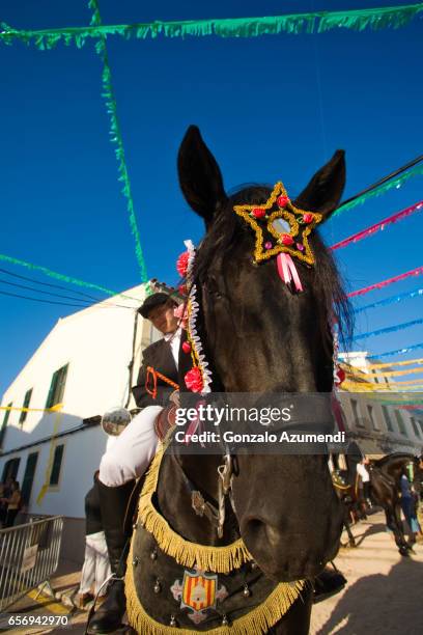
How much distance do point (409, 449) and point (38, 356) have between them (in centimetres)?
3183

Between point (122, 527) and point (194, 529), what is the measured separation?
31.7 inches

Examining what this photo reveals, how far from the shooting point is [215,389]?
1.38 metres

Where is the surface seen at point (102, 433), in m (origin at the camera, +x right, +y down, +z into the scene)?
(-3.77, 3.99, 11.59)

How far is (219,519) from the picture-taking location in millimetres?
1597

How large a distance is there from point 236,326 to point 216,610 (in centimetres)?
149

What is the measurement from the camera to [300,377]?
1.10m

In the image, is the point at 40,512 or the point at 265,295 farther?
the point at 40,512

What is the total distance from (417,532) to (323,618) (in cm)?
829

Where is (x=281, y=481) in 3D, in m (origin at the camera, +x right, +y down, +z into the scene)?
(0.20, 0.47, 0.96)

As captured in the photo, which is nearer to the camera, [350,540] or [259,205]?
[259,205]

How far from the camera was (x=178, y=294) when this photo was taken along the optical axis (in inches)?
81.5

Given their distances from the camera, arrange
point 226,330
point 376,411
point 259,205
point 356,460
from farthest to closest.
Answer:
point 376,411, point 356,460, point 259,205, point 226,330

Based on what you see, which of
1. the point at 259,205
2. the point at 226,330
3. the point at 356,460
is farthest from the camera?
the point at 356,460

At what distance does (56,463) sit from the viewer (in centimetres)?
1370

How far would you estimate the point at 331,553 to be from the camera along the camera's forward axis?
3.21 feet

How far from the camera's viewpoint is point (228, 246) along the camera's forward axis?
1.46 m

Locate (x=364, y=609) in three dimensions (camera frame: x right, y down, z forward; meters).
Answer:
(2.54, 4.84, 5.58)

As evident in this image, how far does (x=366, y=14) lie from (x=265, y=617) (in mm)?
4404

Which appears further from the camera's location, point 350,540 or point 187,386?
point 350,540

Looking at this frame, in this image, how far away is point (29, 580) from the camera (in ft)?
21.5

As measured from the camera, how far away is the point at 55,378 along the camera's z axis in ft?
53.8

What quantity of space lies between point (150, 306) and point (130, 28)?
270 centimetres
